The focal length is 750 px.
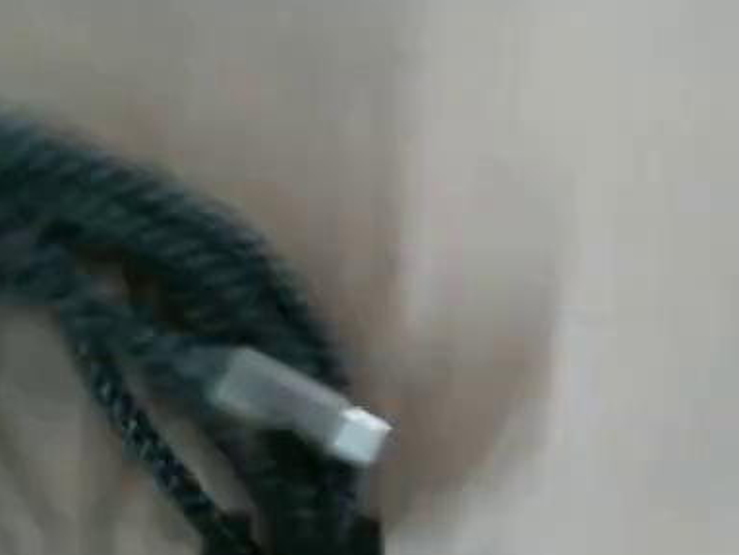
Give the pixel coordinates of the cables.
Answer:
(138,260)

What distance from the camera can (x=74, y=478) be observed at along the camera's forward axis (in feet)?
0.478

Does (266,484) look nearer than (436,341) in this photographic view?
Yes

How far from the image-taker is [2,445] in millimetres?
144

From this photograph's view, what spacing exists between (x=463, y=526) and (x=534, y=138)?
7.7cm

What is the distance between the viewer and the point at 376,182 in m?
0.138

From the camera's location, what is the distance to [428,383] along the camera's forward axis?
0.474 feet

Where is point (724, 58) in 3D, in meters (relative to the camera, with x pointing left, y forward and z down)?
(-0.063, 0.137, -0.039)

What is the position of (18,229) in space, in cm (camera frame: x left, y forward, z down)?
(5.5, 11.6, -0.8)

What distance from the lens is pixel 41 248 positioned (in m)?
0.116

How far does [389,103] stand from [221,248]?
0.131 feet

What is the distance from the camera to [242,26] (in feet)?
0.434

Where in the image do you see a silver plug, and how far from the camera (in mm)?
(300, 403), 118 mm

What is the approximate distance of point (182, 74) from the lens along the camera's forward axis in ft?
0.437

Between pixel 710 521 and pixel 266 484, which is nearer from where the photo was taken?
pixel 266 484

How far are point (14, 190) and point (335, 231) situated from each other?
0.055 metres

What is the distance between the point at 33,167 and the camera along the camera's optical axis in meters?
0.120

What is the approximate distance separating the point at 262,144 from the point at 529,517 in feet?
0.295
